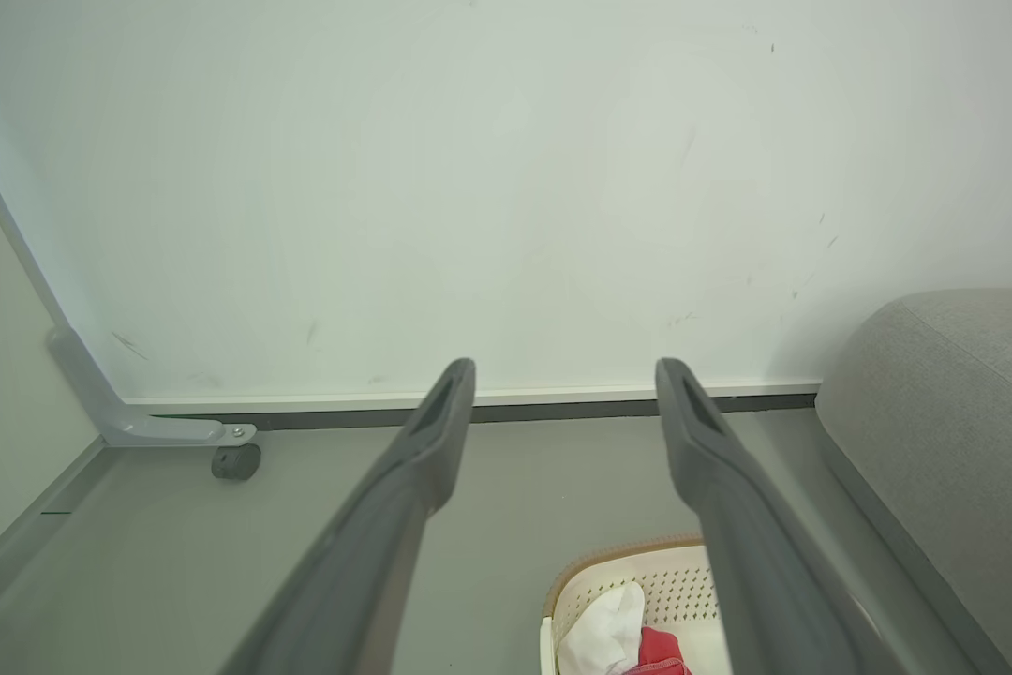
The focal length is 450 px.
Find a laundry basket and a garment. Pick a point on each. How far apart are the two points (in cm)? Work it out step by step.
Laundry basket: pixel (662, 563), depth ≈ 48.5 cm
Garment: pixel (601, 643), depth ≈ 44.4 cm
Offset in the image plane ≈ 9.4 cm
Depth offset = 48.5 - 44.4 = 4.1 cm
Distance = √(offset in the image plane² + depth offset²) = √(9.4² + 4.1²) = 10.3 cm
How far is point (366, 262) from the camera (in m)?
0.606
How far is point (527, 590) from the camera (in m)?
0.563
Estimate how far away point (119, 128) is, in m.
0.475
